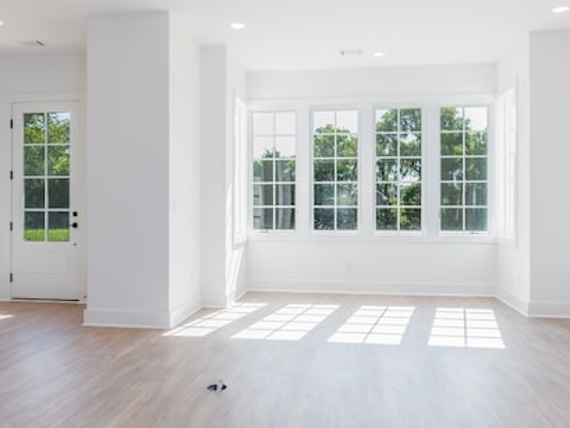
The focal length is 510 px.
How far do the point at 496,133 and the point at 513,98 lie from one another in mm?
678

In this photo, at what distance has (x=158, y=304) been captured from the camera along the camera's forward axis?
4.95 metres

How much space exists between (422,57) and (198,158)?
3082 mm

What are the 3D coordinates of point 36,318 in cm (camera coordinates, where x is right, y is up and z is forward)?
(-263, -111, 540)

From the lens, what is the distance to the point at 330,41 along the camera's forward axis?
574cm

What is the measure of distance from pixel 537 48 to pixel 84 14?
4.69m

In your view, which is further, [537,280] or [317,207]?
[317,207]

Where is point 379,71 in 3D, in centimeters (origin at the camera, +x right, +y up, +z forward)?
(129, 193, 697)

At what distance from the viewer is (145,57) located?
494cm

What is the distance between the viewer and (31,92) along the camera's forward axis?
21.0 ft

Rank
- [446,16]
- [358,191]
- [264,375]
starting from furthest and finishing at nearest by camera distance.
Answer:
[358,191]
[446,16]
[264,375]

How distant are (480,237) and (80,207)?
5153mm

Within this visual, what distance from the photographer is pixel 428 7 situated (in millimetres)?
4758

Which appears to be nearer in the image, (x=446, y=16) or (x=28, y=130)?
(x=446, y=16)

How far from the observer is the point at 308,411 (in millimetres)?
2941

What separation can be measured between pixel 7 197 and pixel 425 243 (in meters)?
5.45

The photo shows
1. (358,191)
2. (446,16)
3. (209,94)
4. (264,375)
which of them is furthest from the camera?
(358,191)

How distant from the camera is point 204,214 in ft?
19.6

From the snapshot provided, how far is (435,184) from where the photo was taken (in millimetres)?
6929

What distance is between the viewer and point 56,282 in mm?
6389

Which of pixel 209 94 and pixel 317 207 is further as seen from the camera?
pixel 317 207

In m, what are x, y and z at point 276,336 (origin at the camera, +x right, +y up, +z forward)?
(-0.08, -1.11, 4.65)

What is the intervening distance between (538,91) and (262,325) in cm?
383
